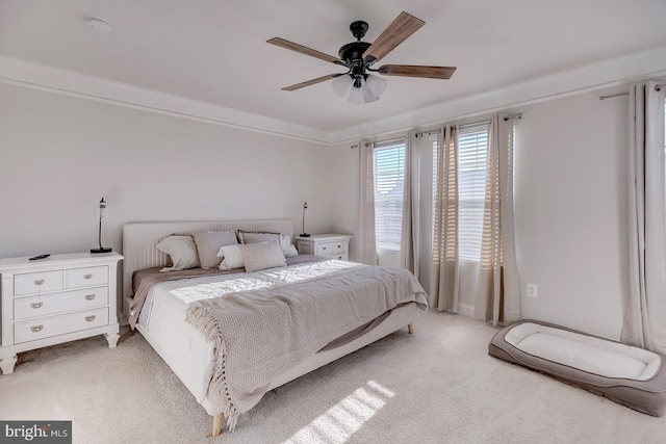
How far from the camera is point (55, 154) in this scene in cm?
279

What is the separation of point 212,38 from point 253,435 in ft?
8.48

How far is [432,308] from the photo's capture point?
12.5 feet

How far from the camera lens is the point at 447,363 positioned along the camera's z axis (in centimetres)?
248

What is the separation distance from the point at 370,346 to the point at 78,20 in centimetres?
326

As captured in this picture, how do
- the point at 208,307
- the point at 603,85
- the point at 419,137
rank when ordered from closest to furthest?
the point at 208,307, the point at 603,85, the point at 419,137

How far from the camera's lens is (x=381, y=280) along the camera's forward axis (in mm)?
2668

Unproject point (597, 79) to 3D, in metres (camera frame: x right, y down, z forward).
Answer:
(2.30, -1.24, 2.65)

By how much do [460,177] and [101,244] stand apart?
3.90m

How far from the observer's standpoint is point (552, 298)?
2.98 metres

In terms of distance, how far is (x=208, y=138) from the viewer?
3725mm

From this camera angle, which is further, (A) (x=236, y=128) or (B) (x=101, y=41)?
(A) (x=236, y=128)

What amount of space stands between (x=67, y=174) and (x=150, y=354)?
1.84m

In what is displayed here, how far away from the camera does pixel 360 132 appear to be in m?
4.63

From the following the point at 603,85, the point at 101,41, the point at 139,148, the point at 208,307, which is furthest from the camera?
the point at 139,148

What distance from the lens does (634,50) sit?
2387 millimetres

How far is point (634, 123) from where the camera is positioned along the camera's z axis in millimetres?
2477

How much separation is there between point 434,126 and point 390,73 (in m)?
1.94

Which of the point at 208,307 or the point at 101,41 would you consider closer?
the point at 208,307

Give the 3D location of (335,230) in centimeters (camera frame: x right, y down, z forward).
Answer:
(4, 14, 512)

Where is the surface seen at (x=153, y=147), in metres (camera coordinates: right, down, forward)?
(-1.95, -0.81, 3.32)

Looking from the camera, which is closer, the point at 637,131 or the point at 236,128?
the point at 637,131

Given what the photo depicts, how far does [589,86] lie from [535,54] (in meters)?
0.72
